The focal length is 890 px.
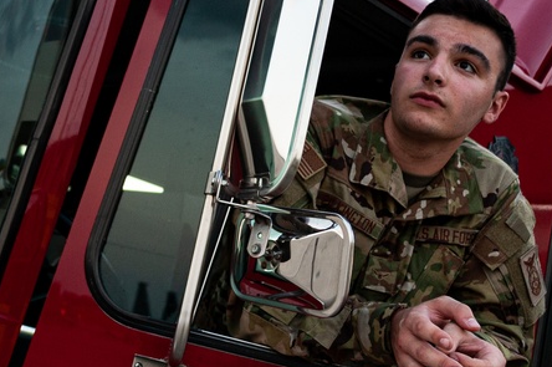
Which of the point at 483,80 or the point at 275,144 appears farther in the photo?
the point at 483,80

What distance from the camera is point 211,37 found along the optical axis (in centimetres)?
194

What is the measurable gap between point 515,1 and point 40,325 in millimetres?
2051

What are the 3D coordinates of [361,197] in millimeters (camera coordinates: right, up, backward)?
(191, -31, -2013)

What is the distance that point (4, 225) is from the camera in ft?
5.32

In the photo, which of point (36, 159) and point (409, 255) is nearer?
point (36, 159)

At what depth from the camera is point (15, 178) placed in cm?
164

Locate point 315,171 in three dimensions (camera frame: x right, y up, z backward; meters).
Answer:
(0.08, 0.03, -1.94)

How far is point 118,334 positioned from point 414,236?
0.74m

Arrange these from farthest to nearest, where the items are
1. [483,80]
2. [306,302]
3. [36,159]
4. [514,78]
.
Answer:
[514,78]
[483,80]
[36,159]
[306,302]

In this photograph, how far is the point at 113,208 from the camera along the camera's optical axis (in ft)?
5.63

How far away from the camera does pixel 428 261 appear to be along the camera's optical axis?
6.66 feet

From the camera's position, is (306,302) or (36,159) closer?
(306,302)

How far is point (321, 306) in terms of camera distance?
1376mm

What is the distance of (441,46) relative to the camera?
78.2 inches

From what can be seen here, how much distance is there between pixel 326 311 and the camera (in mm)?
1362

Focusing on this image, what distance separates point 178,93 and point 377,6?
0.83 meters

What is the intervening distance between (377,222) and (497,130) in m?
1.11

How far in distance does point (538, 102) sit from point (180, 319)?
1.84 metres

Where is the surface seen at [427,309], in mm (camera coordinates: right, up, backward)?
(272, -227, -1621)

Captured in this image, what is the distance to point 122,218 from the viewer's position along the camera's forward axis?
69.5 inches

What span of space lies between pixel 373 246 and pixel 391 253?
0.17 feet

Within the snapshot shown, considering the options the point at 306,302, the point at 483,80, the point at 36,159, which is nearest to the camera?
the point at 306,302
